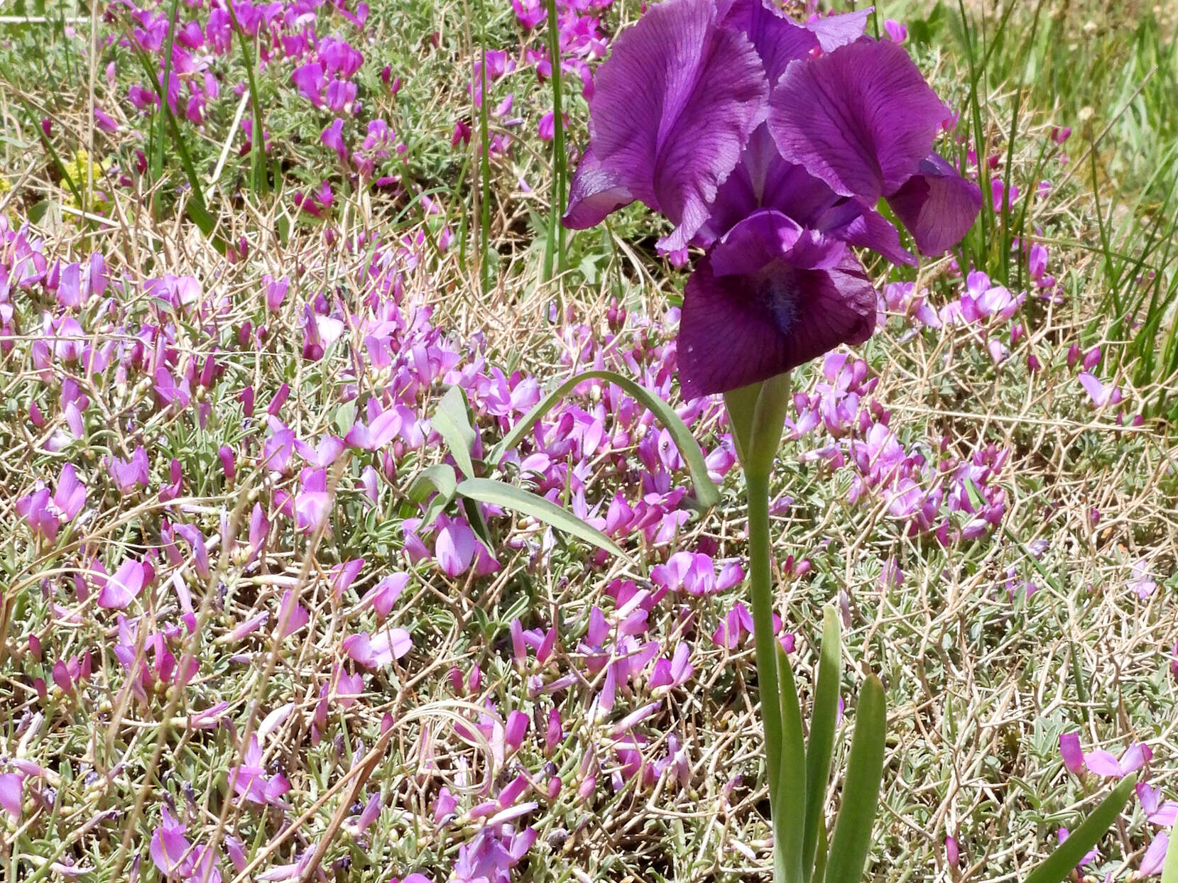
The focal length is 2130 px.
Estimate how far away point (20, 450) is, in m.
0.68
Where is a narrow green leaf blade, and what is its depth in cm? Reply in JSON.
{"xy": [789, 842], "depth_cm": 52.4}
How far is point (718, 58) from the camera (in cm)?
45.5
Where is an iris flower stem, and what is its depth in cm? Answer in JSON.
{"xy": [755, 468], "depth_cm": 47.4}
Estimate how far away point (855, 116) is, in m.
0.46
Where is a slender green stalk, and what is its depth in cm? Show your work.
Position in the image: (765, 626)
Endpoints: (754, 475), (775, 823)
Span in the image = √((775 − 754)² + (823 − 475)²) = 349 px
True span ≈ 8.0 cm
Depth = focal length × true span / span in the image = 2130 × 8.0 / 349 = 48.8 cm
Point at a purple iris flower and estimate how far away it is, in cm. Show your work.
Position in the image: (767, 174)
Endpoints: (665, 5), (866, 336)
Span in the image = √((866 − 665)² + (336 − 5)²) = 387 px
True span ≈ 8.3 cm
Depth = focal length × true span / span in the image = 2130 × 8.3 / 387 = 45.7 cm
